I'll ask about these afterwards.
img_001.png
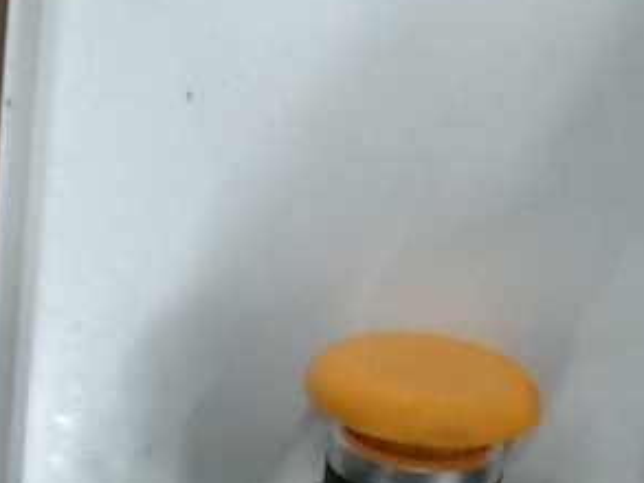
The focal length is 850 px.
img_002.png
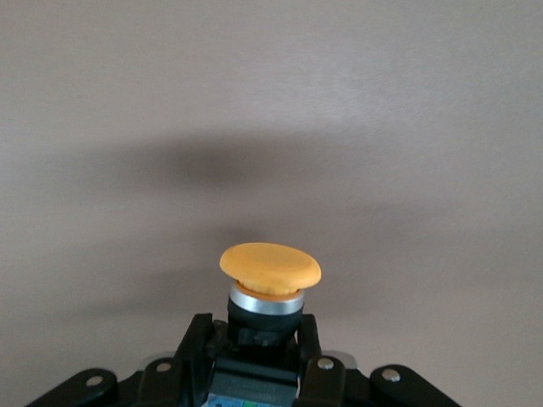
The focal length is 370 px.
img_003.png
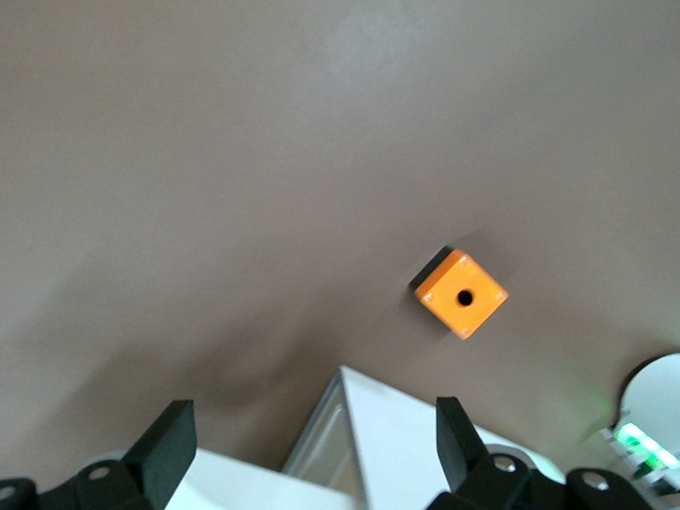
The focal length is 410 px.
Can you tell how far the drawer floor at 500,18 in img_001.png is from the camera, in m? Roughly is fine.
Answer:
0.15
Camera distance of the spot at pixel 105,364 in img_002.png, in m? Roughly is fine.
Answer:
0.24
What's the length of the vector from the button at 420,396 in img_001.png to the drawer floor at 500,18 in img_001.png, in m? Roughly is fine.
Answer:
0.07
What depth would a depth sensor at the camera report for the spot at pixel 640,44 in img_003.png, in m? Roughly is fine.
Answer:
0.49
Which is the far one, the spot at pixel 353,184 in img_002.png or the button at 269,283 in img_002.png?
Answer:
spot at pixel 353,184 in img_002.png
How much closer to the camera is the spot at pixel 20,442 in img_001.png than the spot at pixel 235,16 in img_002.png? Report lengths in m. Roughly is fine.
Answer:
0.03
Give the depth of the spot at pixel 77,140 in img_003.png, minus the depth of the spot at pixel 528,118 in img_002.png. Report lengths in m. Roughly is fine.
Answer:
0.25
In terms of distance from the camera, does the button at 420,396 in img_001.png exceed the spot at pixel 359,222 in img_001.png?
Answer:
Nope.
